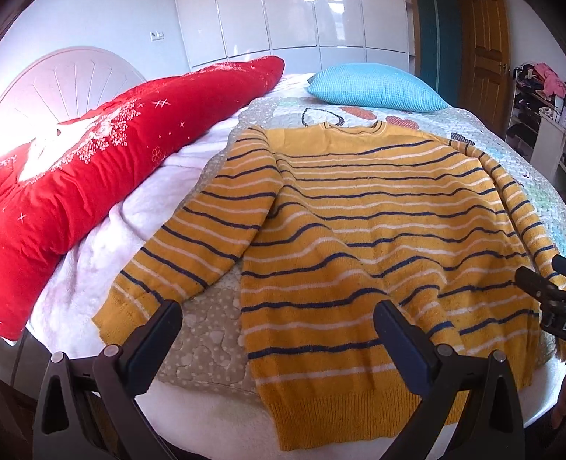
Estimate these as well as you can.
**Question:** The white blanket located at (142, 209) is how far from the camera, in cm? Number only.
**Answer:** 34.1

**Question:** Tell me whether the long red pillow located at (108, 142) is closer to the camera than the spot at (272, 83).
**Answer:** yep

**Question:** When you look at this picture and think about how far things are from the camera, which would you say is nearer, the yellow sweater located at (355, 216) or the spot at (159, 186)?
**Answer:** yellow sweater located at (355, 216)

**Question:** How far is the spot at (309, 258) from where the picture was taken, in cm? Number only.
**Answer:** 21.1

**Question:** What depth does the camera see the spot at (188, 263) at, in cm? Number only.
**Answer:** 22.3

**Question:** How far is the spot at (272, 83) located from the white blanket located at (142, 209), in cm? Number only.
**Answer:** 80.3

